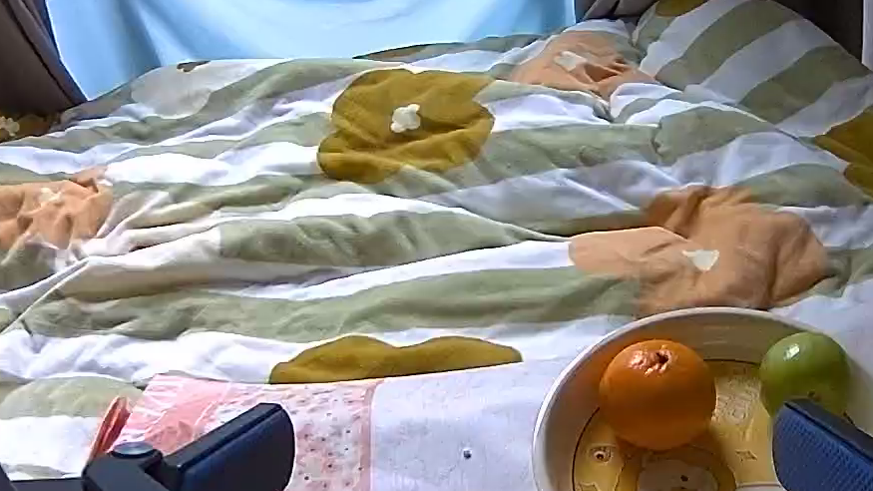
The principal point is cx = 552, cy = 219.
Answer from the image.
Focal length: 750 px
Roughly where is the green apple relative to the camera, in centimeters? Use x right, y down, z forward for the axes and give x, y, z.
(14.5, 6.6, 37.1)
